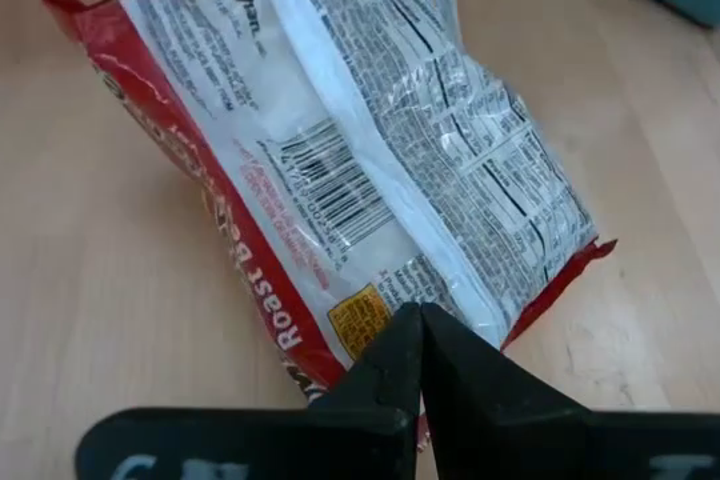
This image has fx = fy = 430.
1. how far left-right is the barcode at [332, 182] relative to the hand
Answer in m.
0.021 to the left
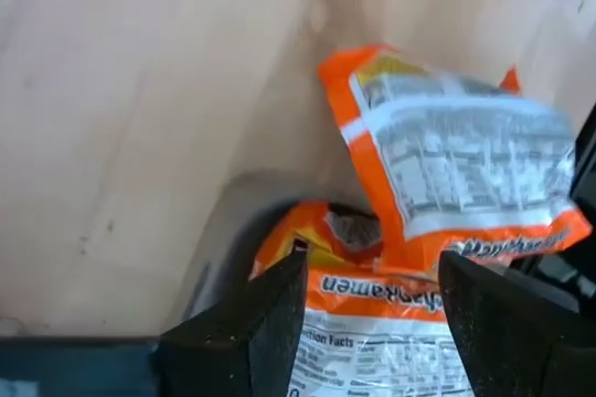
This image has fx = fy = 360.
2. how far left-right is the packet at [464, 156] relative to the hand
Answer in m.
0.043 to the right
